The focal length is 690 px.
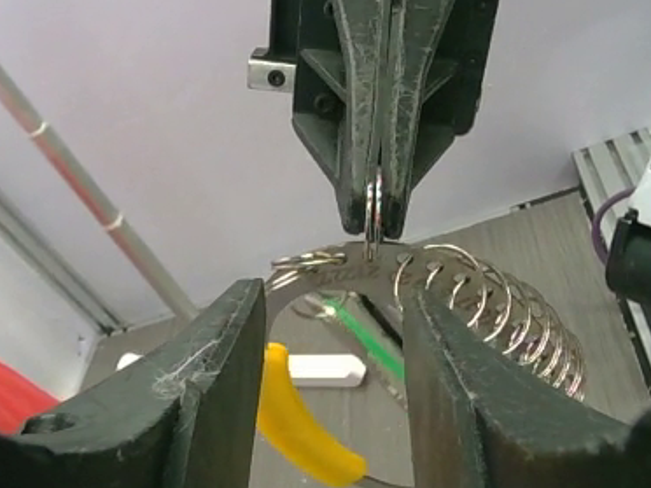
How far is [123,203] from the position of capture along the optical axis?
3.012 ft

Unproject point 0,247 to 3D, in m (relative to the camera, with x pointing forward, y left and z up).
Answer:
(0.933, 0.439, -0.004)

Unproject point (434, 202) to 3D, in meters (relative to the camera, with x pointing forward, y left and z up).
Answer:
(0.874, -0.140, 0.054)

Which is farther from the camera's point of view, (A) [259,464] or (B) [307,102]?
(A) [259,464]

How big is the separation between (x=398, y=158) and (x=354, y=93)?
19mm

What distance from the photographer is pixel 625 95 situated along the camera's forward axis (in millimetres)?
779

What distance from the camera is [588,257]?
27.91 inches

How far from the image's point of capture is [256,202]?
2.973 feet

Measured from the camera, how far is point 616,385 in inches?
23.41

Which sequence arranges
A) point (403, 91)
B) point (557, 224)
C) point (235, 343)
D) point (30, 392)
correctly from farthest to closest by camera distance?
1. point (557, 224)
2. point (30, 392)
3. point (403, 91)
4. point (235, 343)

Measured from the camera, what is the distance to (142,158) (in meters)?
0.87

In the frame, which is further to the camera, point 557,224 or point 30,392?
point 557,224

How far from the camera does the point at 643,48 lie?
0.74 metres

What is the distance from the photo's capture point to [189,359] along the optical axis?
0.326 feet

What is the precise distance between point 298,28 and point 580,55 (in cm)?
63.3

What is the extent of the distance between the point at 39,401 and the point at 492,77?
0.57 metres

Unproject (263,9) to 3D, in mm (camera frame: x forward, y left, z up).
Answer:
(734, 67, 254)

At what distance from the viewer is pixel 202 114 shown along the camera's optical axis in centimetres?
82.3

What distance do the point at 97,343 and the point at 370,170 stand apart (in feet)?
3.12

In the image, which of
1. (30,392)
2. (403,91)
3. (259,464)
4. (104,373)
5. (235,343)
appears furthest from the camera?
(104,373)

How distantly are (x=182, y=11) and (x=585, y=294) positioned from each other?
51.8 cm

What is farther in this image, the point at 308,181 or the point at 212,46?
the point at 308,181

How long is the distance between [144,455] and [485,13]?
0.18 metres
